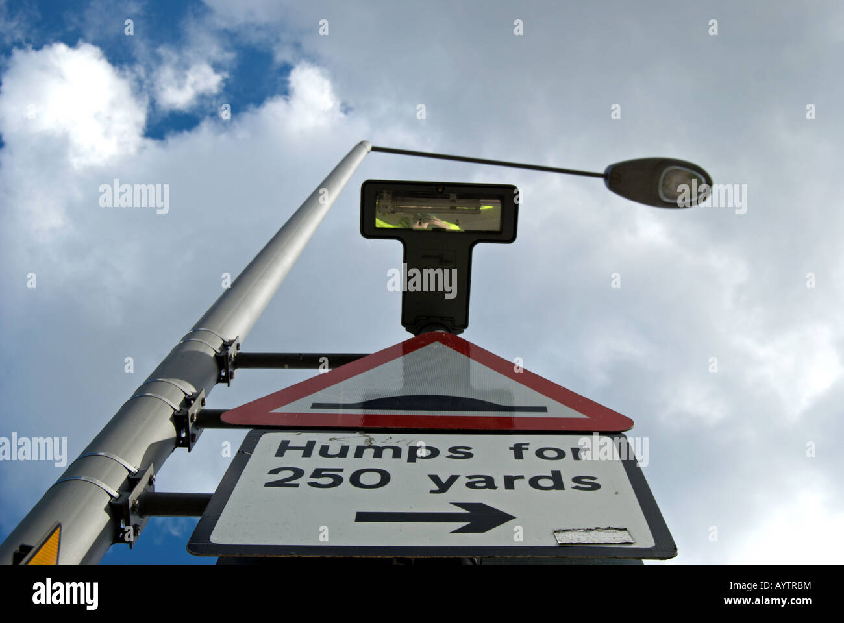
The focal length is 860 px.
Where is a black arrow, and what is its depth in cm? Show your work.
Location: (471, 518)
Edges: (354, 516), (515, 518)
Size in the image = sqrt((515 - 354)^2 + (518 - 516)^2) = 161 px
Real size ≈ 21.0 cm
Distance from the camera = focal length * real size / size in the image = 860 * 21.0 / 161 = 112.2 cm
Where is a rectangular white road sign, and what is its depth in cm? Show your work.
Location: (431, 497)
Edges: (211, 497), (654, 504)
Size in the image = sqrt((654 - 211)^2 + (504 - 497)^2) = 443 px
Real size ≈ 59.7 cm
Distance from the camera = focal length * real size / size in the image = 860 * 59.7 / 443 = 115.9 cm
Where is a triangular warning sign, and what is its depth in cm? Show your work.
Location: (429, 393)
Edges: (223, 414), (632, 420)
Size in the image = sqrt((632 - 223)^2 + (420 - 414)^2) = 409 px
Real size ≈ 68.9 cm
Distance from the camera = focal length * real size / size in the image = 860 * 68.9 / 409 = 144.9 cm
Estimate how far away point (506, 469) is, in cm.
123.0
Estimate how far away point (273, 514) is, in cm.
112.4
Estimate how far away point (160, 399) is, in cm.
134.2
